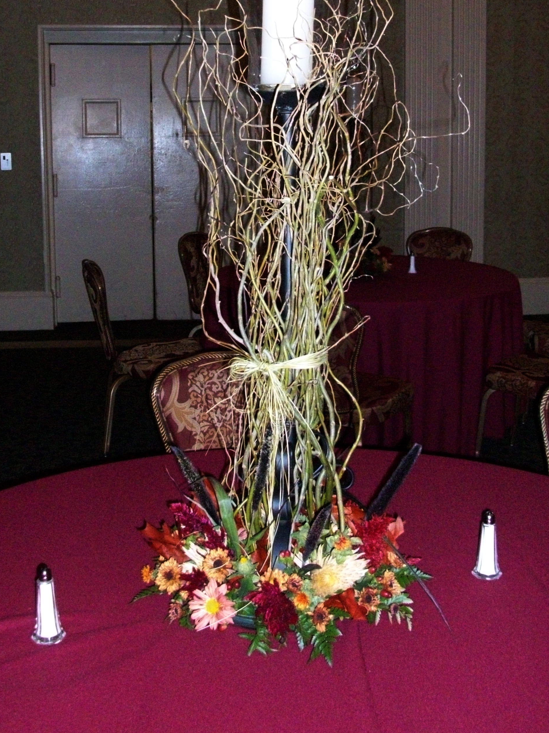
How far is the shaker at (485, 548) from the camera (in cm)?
150.5
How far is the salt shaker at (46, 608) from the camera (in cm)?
131.5
